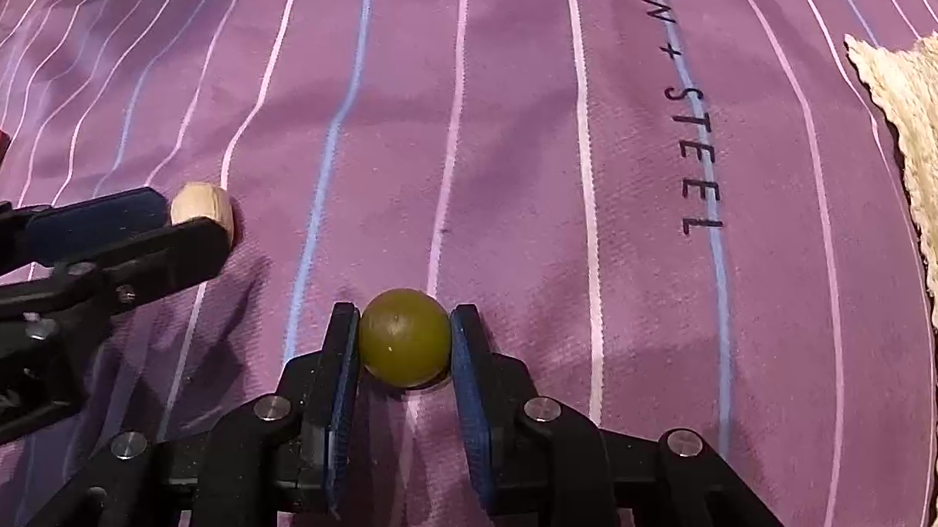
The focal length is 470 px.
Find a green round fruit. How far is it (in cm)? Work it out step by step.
Pixel: (404, 325)
Edge pixels: (404, 288), (404, 388)
Span in pixels = 388 - 288 = 100 px
True span ≈ 2.5 cm
Distance = focal length · true span / span in pixels = 470 · 2.5 / 100 = 11.8 cm
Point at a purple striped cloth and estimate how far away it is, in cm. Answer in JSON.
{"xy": [533, 67], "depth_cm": 16.0}
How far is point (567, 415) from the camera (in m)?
0.08
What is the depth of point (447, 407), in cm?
11.7
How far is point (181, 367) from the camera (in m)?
0.14
